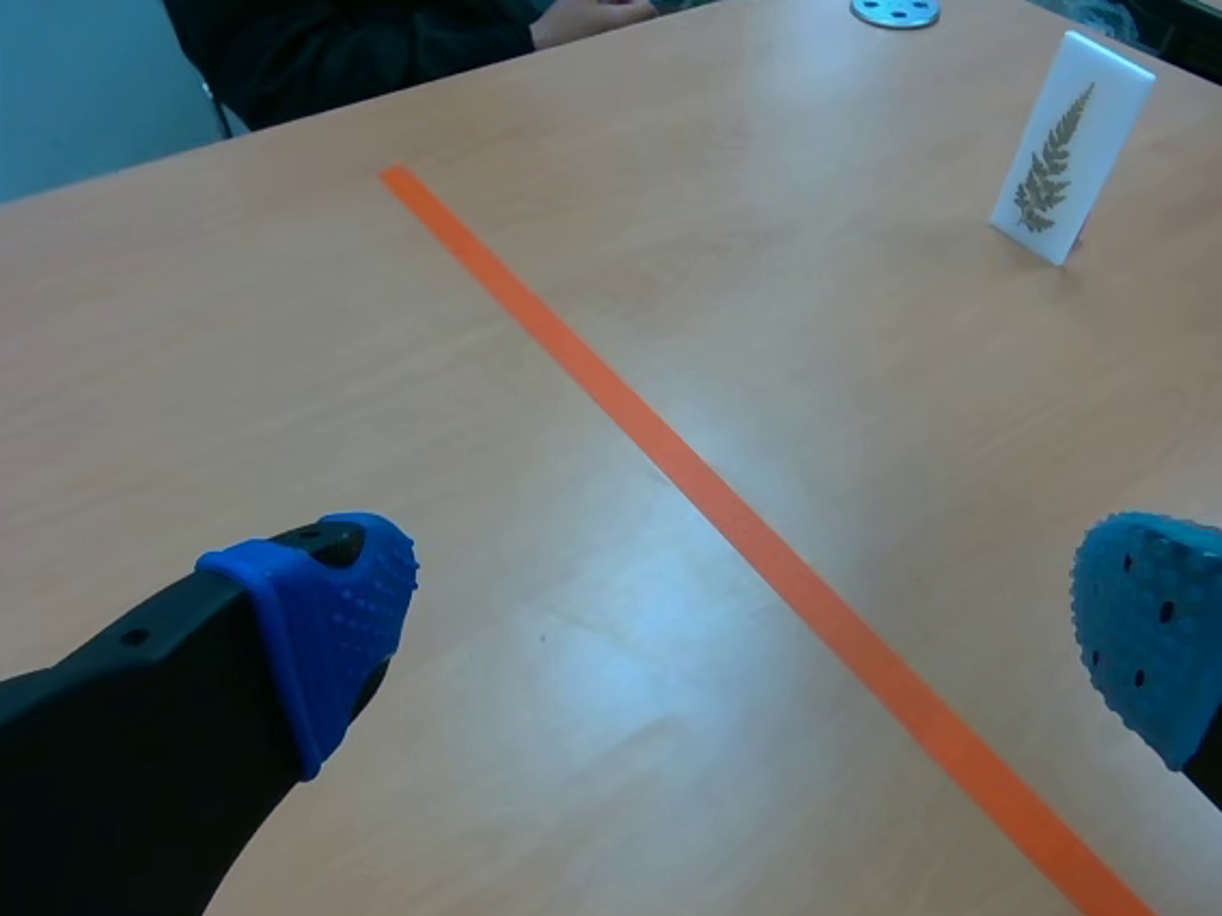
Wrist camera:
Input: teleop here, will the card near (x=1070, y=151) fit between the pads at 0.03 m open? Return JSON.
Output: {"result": false}
